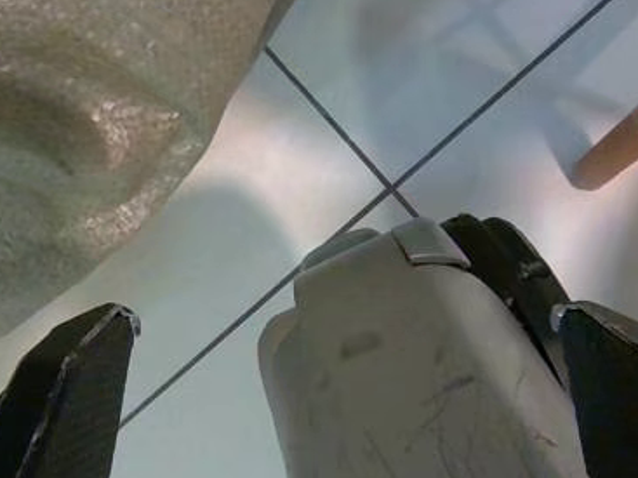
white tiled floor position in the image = 312,101
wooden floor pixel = wooden floor not visible
